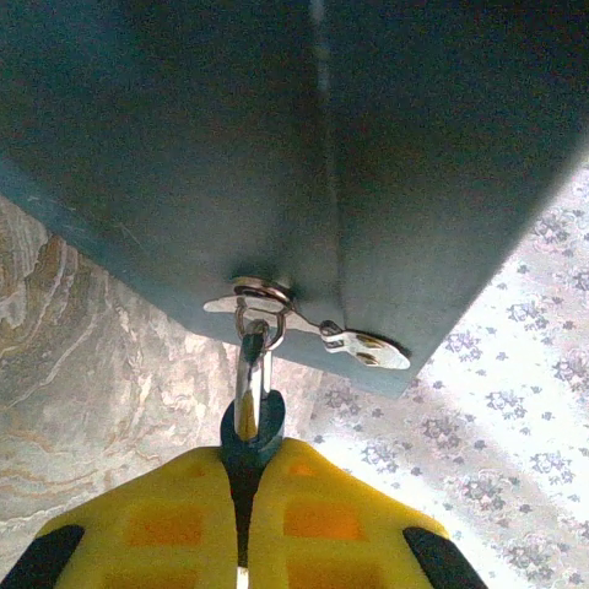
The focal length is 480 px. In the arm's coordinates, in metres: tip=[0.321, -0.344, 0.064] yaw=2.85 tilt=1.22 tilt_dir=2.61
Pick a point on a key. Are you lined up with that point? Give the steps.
Key: pixel (253, 411)
Spot straight below the gripper: (42, 408)
Gap right in the image ≈ 0.002 m
Gap up in the image ≈ 0.017 m
Image right, in the arm's axes = (cos(yaw), sin(yaw)) = (cos(2.85), sin(2.85)) = (-0.958, 0.287)
Image up, in the arm's axes = (-sin(yaw), cos(yaw)) = (-0.287, -0.958)
Move = gap right × image right + gap up × image up = 0.002 × (-0.958, 0.287) + 0.017 × (-0.287, -0.958) = (-0.007, -0.016) m
Target = tip + move = (0.321, -0.344) + (-0.007, -0.016) = (0.314, -0.360) m
Length of the move = √((-0.007)² + (-0.016)²) = 0.017 m
Lined up (within 0.02 m)? 0.017 < 0.02, so yes
